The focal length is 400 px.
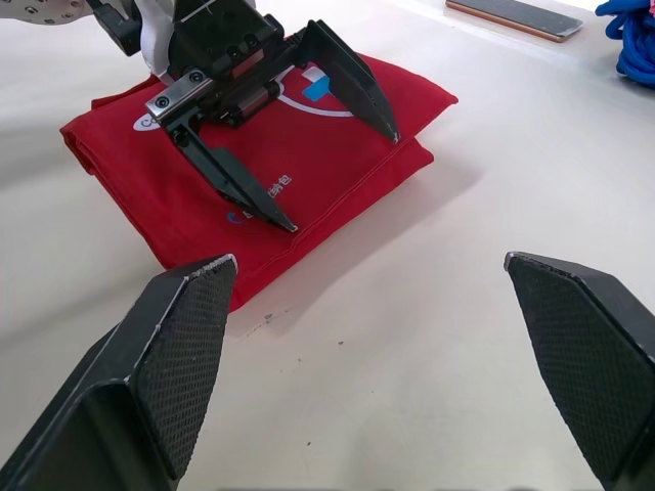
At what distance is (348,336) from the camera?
0.190 m

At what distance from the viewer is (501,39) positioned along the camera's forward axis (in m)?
0.423

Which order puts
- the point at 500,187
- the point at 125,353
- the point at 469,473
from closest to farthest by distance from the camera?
the point at 125,353 → the point at 469,473 → the point at 500,187

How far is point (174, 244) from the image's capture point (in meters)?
0.195

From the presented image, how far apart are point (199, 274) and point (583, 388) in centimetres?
7.7

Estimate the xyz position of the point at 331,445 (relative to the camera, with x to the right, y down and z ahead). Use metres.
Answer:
(0.001, 0.079, 0.156)

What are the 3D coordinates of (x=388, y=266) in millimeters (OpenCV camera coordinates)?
(32, 12, 218)

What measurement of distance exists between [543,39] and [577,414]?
47.0 centimetres

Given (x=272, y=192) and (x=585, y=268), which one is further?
(x=272, y=192)

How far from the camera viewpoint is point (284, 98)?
0.235m

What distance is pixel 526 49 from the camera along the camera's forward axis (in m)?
0.407

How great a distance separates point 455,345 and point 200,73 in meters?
0.177

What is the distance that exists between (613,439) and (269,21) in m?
0.208

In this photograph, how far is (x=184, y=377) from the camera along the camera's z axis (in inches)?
2.77

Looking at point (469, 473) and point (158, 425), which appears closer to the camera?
point (158, 425)

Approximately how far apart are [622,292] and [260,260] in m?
0.150

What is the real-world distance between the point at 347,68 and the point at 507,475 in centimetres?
20.3

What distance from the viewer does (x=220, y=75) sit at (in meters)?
0.188

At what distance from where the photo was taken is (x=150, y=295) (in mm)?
73

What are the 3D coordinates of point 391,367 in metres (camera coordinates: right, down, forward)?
(0.028, 0.055, 0.178)

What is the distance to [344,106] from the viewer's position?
0.771ft

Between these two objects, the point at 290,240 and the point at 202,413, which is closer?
the point at 202,413

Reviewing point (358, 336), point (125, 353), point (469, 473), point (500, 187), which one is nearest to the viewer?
point (125, 353)
